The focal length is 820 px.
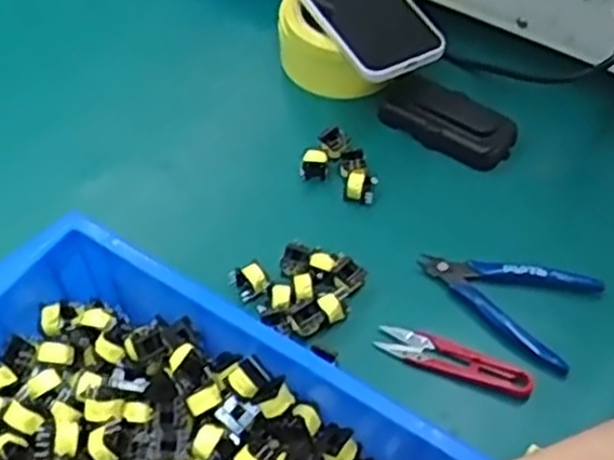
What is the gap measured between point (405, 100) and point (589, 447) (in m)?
0.325

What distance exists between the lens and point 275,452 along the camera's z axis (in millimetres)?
444

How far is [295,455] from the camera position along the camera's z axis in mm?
438

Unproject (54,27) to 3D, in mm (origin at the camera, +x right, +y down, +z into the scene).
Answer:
(-222, -178, 728)

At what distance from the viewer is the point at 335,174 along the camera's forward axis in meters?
0.601

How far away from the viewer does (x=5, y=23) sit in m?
0.736

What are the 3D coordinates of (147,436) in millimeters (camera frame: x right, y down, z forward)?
(-85, 111, 441)

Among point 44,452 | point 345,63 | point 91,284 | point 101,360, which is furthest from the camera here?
point 345,63

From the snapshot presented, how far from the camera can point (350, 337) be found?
0.534m

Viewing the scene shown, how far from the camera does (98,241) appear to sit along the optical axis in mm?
477

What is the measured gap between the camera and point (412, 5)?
60.9cm

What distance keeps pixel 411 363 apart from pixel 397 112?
0.202 meters

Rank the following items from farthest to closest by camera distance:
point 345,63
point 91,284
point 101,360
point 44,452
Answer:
point 345,63 → point 91,284 → point 101,360 → point 44,452

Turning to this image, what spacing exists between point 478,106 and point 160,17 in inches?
11.27

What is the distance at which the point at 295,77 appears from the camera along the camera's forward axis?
65.6cm

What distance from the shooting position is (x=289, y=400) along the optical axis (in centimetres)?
43.9

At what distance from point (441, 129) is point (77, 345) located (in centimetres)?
29.9

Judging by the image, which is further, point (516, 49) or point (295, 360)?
point (516, 49)

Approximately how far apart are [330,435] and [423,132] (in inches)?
10.32

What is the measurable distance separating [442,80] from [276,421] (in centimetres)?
32.8

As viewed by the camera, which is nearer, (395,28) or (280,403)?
(280,403)

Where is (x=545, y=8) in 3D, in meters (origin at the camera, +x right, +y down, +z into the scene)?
(0.174, -0.162, 0.588)

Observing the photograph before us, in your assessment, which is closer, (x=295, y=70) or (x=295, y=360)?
(x=295, y=360)
